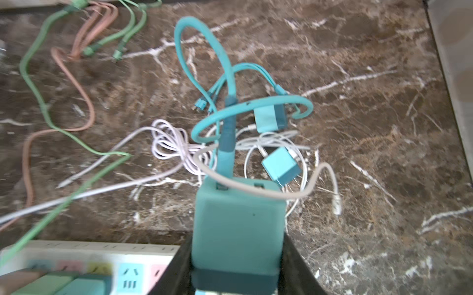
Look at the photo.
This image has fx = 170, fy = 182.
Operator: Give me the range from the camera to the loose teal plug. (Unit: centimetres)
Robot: 24.0 cm.
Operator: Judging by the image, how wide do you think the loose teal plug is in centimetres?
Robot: 4.2 cm.
